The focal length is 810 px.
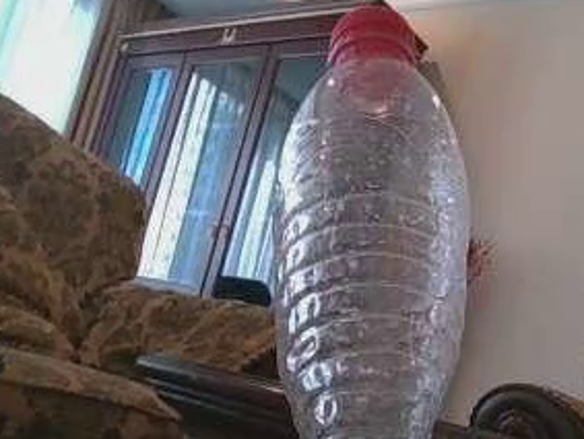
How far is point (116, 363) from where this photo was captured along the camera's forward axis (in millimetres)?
1620

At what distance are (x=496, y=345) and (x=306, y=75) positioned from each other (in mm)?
1228

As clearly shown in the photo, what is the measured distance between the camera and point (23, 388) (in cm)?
106.3

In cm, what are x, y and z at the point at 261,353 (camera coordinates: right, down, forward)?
(-5.7, 24.9, 147.6)

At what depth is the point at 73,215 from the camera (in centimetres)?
183.2

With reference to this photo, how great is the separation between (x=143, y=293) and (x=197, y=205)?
1541 mm

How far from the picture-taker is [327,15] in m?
3.07

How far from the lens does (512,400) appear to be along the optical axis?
1.71 metres

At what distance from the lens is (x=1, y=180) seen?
5.533 feet

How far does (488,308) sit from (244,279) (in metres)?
0.90

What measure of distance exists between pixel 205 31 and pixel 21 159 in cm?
192.5

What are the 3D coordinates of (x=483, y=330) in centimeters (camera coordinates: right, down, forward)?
(66.4, 38.9, 275.3)

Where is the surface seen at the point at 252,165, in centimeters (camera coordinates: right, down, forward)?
(-15.1, -20.3, 318.2)

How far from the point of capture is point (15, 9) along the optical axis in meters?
3.68

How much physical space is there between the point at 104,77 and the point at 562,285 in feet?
7.87

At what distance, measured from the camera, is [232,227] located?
10.269ft

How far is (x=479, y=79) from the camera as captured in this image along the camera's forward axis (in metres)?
3.13
